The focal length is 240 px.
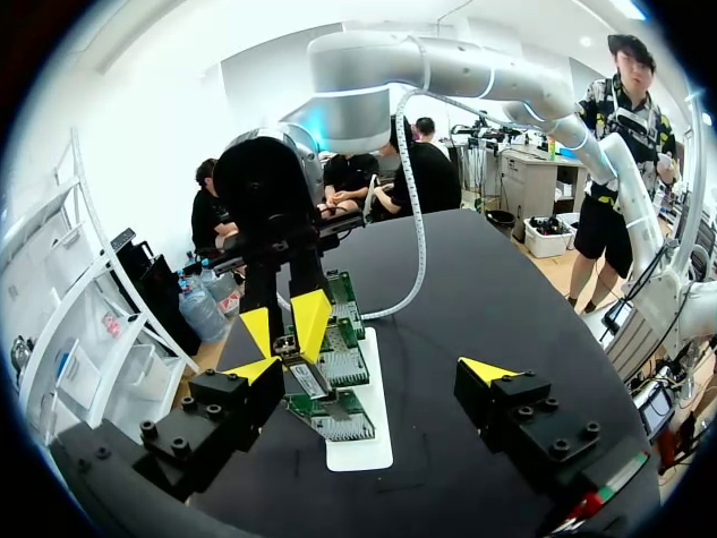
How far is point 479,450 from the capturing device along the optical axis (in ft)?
0.633

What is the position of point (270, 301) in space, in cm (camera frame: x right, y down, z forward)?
(-6.6, 2.4, 16.9)

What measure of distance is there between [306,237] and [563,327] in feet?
1.377

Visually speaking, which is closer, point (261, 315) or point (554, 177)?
point (261, 315)

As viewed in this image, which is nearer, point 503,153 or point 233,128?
point 503,153

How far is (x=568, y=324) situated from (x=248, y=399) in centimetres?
45.9

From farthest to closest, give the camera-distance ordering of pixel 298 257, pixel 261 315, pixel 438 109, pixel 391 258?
pixel 438 109 > pixel 391 258 > pixel 298 257 > pixel 261 315

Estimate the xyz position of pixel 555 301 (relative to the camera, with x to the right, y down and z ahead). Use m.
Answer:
(0.369, 0.060, 0.332)

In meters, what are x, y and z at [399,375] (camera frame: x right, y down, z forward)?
(0.057, 0.152, 0.313)

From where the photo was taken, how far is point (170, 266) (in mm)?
1656

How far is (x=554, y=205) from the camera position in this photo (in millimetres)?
1592

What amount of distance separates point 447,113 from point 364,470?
304.0 centimetres

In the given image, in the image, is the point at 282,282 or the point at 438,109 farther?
the point at 438,109

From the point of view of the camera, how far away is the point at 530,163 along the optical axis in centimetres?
134.6

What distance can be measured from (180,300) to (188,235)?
0.987 meters

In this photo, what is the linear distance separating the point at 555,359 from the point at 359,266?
17.67 inches

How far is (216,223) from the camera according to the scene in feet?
4.953

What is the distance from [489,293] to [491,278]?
5.1 cm

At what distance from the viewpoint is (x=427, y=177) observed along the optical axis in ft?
3.766

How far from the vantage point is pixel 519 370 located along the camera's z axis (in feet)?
0.854

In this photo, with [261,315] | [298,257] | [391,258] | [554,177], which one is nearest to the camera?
[261,315]

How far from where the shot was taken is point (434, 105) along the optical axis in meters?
2.170

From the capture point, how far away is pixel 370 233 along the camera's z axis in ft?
2.252
